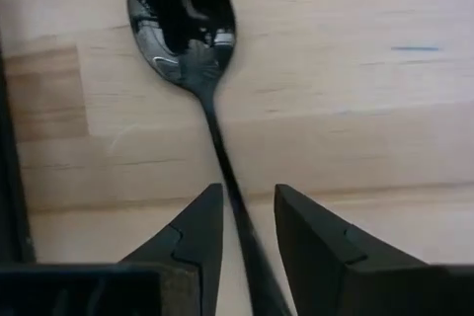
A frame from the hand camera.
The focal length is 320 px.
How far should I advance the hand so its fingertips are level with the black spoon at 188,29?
3.2 cm or so.
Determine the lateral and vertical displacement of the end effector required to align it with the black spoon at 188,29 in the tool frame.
Go 2.2 cm left and 5.4 cm up.
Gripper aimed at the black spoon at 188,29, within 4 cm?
no
